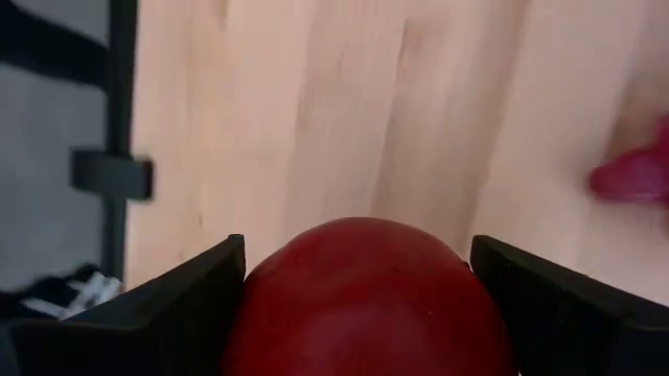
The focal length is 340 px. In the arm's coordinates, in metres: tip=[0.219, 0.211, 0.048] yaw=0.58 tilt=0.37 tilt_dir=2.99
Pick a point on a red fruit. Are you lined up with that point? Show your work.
Red fruit: pixel (368, 304)
Going straight down, the gripper lands at: (364, 247)
Offset right in the picture ≈ 0.009 m
Offset up in the picture ≈ -0.001 m
Picture right, in the arm's axes = (cos(yaw), sin(yaw)) = (cos(0.58), sin(0.58)) = (0.836, 0.548)
Picture up, in the arm's axes = (-sin(yaw), cos(yaw)) = (-0.548, 0.836)
Move = offset right × picture right + offset up × picture up = 0.009 × (0.836, 0.548) + (-0.001) × (-0.548, 0.836) = (0.008, 0.004) m
New position = tip + move = (0.219, 0.211) + (0.008, 0.004) = (0.227, 0.215) m
Length of the move = √(0.008² + 0.004²) = 0.009 m
Lined up (within 0.02 m)? 0.009 < 0.02, so yes
